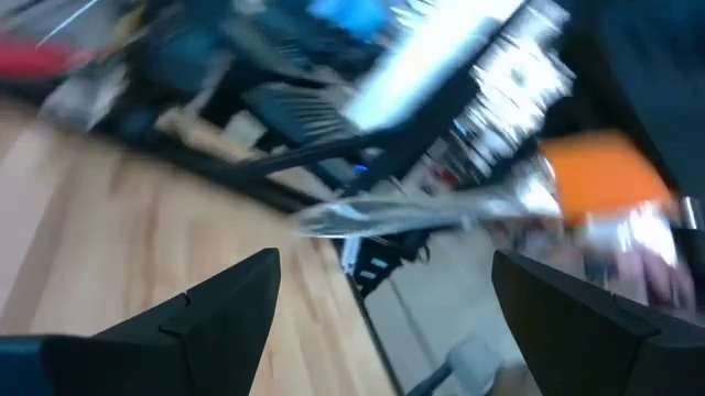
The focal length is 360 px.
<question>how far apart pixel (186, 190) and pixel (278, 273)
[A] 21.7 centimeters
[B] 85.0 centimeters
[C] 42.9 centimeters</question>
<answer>[C]</answer>
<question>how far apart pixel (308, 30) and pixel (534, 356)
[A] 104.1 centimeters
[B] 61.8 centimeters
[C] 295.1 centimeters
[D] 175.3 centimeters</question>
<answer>[A]</answer>
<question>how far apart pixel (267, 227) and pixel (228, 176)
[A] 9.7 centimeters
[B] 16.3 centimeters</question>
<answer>[A]</answer>
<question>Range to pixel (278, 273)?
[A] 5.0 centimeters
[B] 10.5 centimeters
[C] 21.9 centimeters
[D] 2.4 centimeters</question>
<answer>[B]</answer>
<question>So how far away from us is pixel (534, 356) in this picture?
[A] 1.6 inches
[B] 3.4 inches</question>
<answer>[B]</answer>
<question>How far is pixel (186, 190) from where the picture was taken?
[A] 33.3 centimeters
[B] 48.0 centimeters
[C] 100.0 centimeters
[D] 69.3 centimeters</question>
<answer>[B]</answer>
